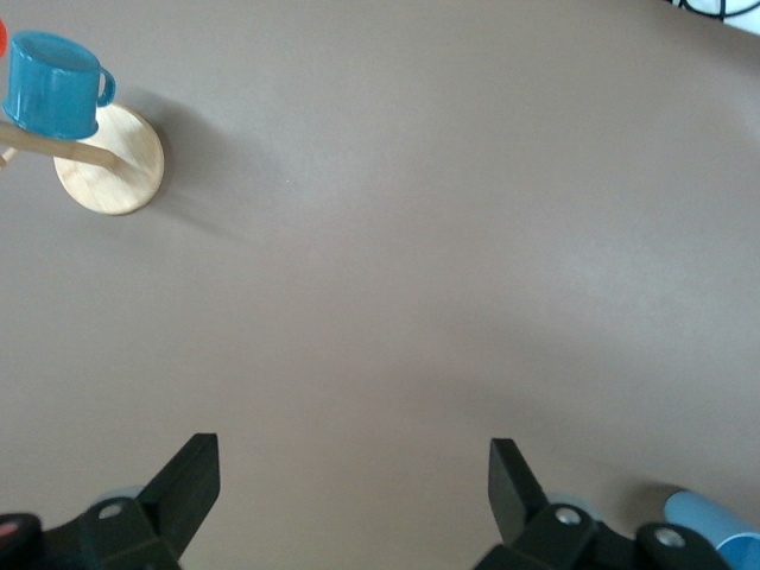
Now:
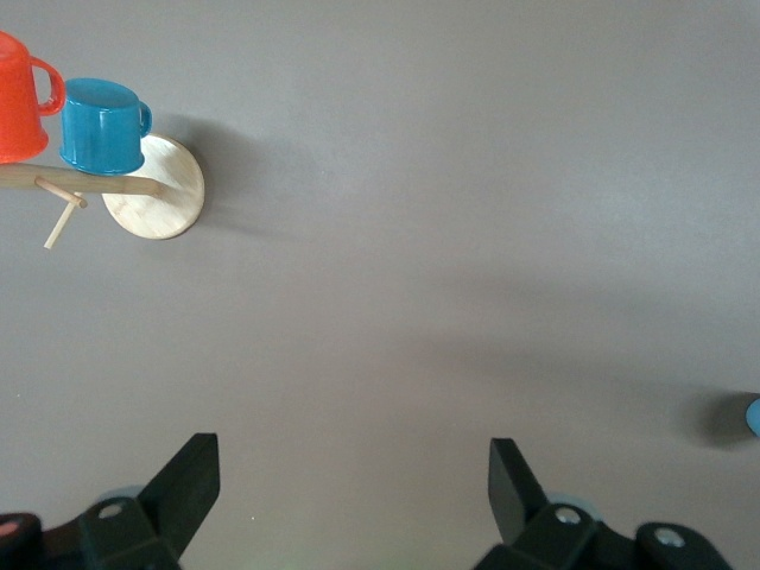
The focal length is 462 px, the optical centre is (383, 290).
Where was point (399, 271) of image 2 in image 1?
[346, 295]
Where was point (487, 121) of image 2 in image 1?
[461, 163]
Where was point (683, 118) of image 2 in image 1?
[651, 199]
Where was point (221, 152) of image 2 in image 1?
[188, 139]
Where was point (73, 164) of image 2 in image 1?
[14, 119]
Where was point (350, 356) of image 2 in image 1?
[281, 372]
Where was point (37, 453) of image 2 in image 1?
out of view
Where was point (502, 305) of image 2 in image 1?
[444, 349]
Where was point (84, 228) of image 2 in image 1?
[28, 187]
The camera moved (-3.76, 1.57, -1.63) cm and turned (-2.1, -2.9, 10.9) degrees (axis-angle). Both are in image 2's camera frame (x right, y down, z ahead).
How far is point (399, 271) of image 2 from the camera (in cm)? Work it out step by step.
In image 1: (346, 295)
Lens distortion: small
Without the rotation = (346, 295) rotated by (2.1, 2.9, -10.9) degrees = (369, 283)
Parallax in x = 369 - 399 = -30 px
Pixels from centre = 369 - 383 = -14 px
Depth = (focal length × move right - pixels from centre × move ahead) / parallax = (462 × (-3.76) - (-14) × (-1.63)) / (-30) = (-1737.12 - 22.82) / (-30) = -1759.94 / (-30) = 58.7 cm
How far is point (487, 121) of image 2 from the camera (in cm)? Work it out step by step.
In image 1: (461, 163)
Lens distortion: small
Without the rotation = (461, 163) rotated by (2.1, 2.9, -10.9) degrees = (458, 128)
Parallax in x = 458 - 487 = -29 px
Pixels from centre = 458 - 383 = 75 px
Depth = (focal length × move right - pixels from centre × move ahead) / parallax = (462 × (-3.76) - 75 × (-1.63)) / (-29) = (-1737.12 - (-122.25)) / (-29) = -1614.87 / (-29) = 55.7 cm
